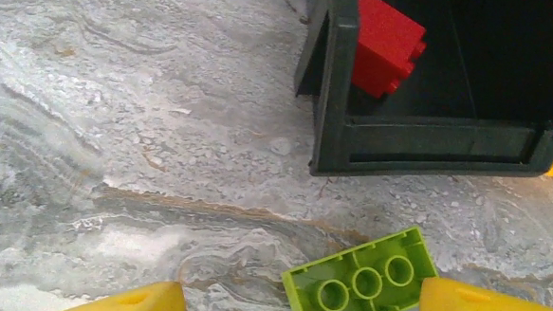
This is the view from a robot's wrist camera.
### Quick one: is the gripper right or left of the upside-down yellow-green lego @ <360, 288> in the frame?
Left.

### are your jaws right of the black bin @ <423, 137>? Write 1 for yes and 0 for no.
0

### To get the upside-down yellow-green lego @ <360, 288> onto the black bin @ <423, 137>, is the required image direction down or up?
Up.

